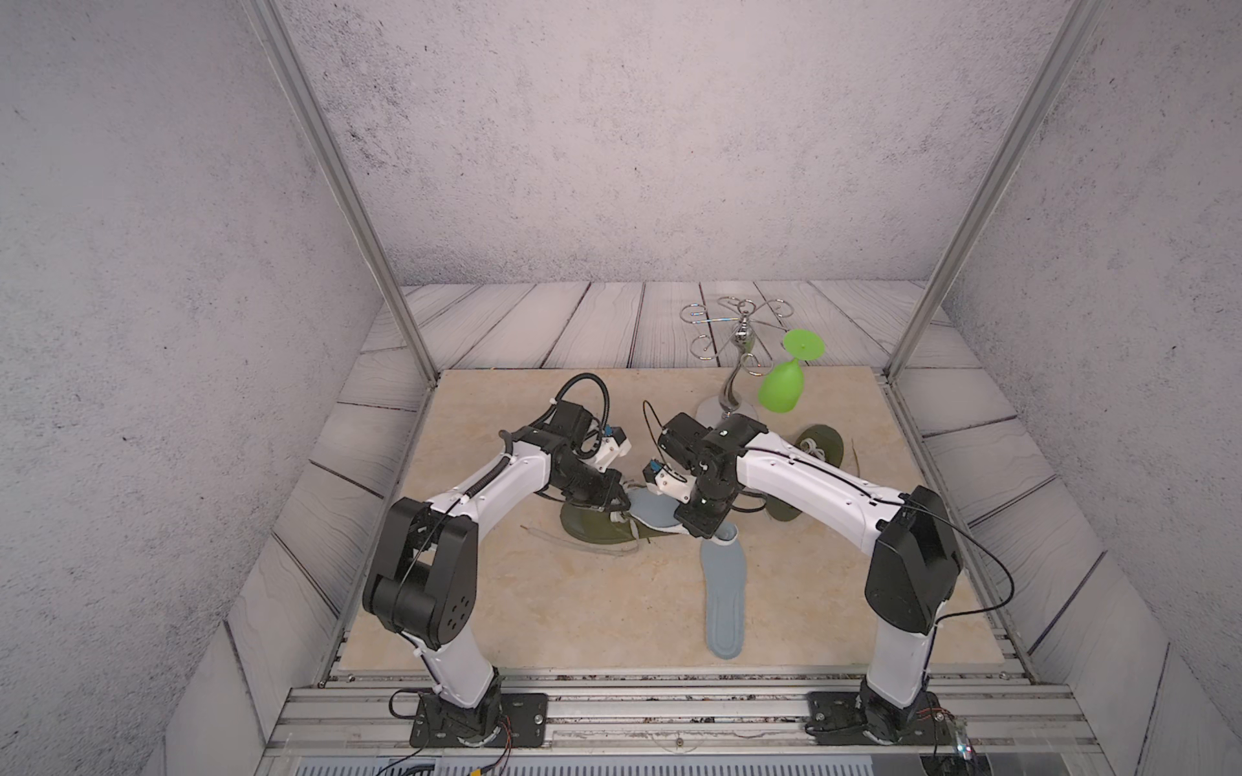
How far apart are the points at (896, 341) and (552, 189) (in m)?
0.883
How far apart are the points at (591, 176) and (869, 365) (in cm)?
82.8
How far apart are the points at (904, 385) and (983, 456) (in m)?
0.322
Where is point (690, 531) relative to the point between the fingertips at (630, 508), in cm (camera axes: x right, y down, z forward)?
10.1, 2.8, -5.4
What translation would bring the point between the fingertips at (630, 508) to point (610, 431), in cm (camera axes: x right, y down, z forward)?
-3.5, -13.8, -2.1
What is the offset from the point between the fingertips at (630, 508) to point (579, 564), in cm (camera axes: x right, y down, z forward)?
-9.6, 11.4, 4.2
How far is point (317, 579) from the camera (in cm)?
83.0
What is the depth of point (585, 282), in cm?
108.1
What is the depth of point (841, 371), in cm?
124.9
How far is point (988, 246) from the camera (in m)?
0.938
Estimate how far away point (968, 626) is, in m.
0.839
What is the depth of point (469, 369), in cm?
126.8
